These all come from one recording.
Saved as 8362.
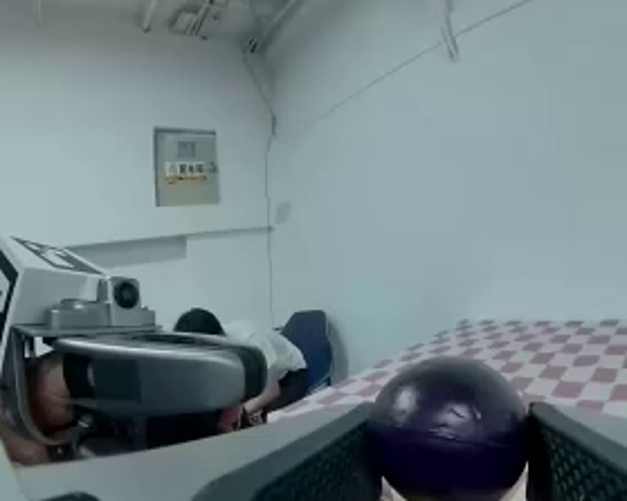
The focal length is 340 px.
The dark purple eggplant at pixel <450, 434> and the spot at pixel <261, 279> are 2.88 m apart.
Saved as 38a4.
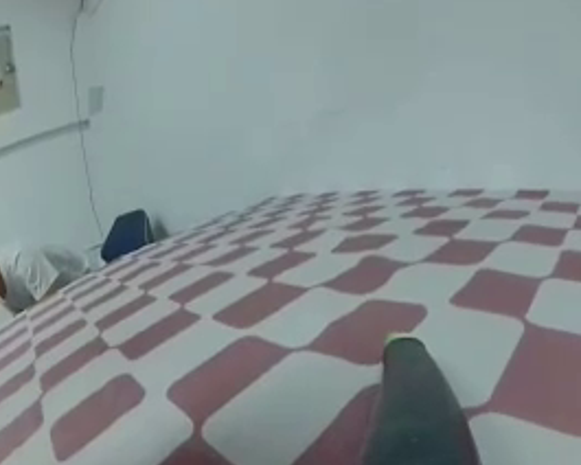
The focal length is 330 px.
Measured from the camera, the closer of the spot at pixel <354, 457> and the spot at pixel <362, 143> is the spot at pixel <354, 457>.
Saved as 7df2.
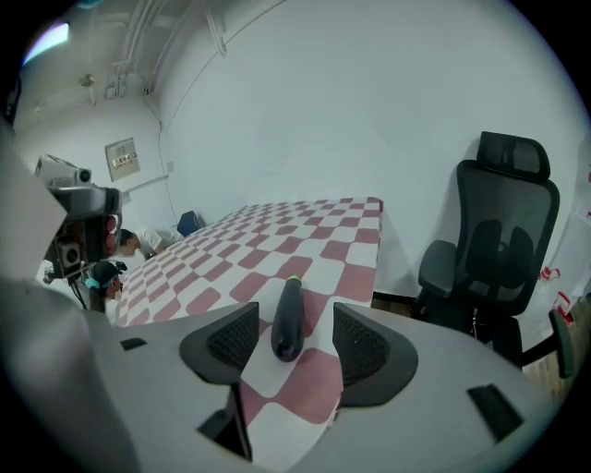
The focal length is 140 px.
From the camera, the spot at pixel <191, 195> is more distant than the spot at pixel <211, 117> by 0.77 m.
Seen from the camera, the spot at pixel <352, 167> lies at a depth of 0.63 m.
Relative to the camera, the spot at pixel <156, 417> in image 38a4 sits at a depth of 0.21 m.
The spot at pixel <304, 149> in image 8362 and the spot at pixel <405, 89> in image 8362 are 1.06 m apart.
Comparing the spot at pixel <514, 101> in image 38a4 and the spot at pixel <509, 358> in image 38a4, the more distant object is the spot at pixel <514, 101> in image 38a4.
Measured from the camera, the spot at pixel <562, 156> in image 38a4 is 0.50 m away.
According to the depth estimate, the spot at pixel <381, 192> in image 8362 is 1.91 m from the camera.
